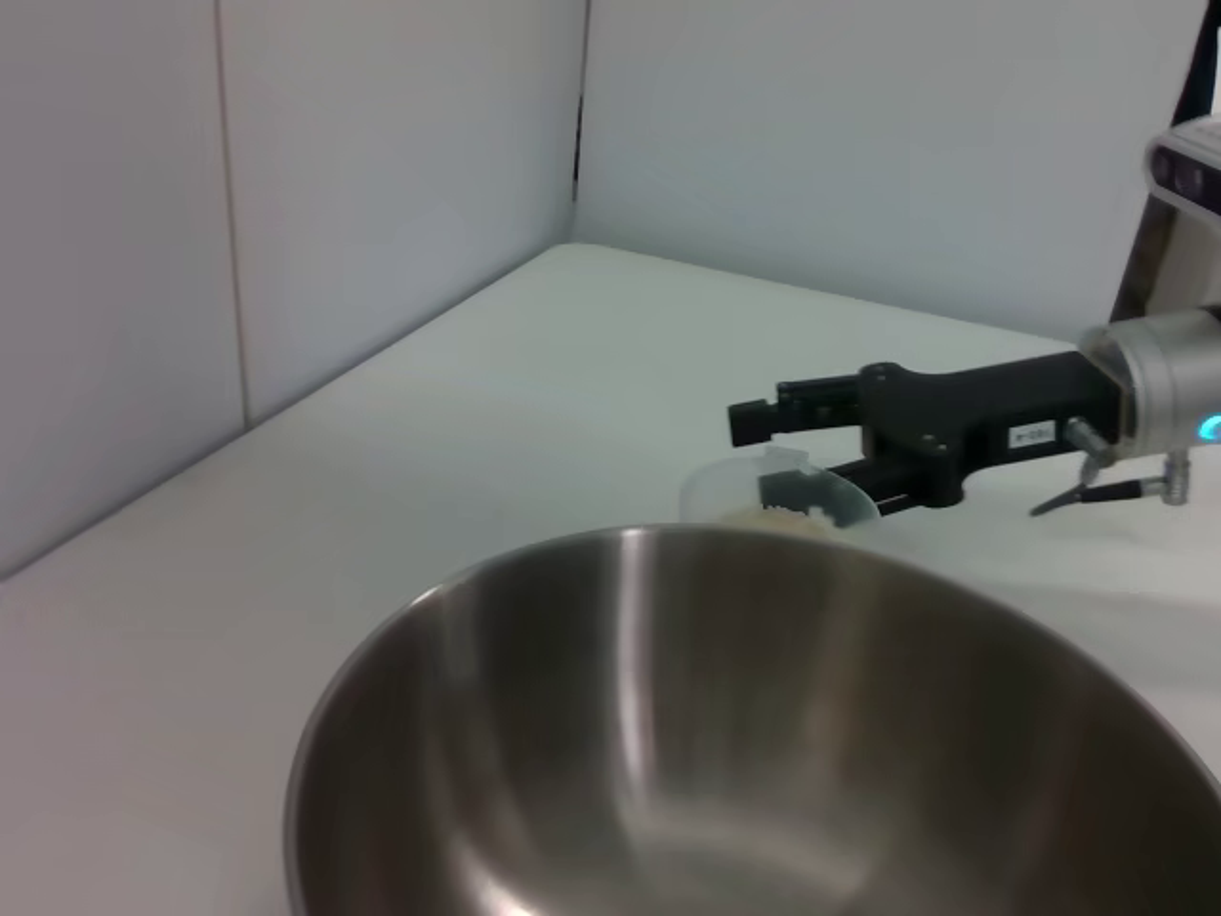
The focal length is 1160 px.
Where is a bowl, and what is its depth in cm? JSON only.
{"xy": [680, 720], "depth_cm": 36.8}
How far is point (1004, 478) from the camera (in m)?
0.60
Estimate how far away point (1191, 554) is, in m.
0.54
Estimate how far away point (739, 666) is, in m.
0.37
